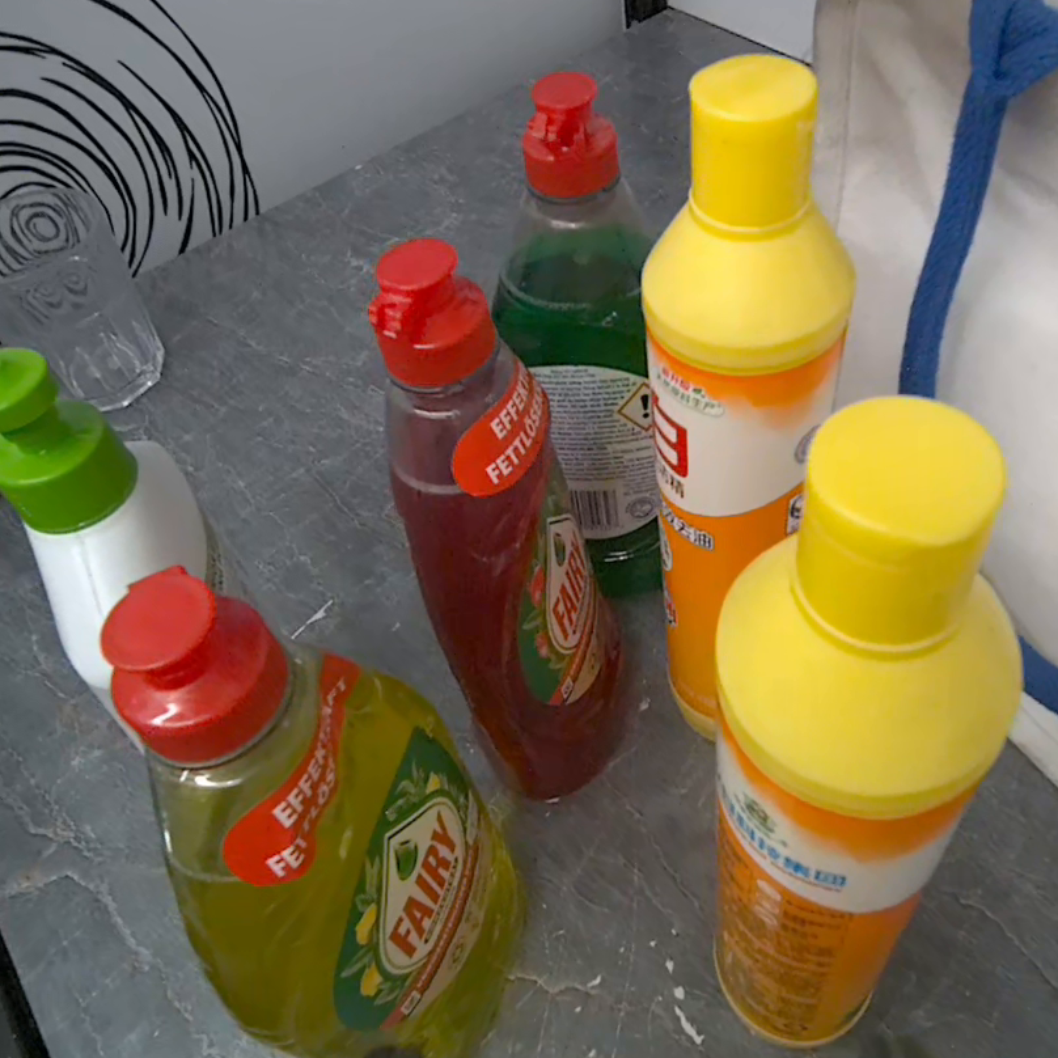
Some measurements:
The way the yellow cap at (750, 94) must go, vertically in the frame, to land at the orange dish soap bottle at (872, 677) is down.
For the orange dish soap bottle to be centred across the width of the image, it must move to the left.
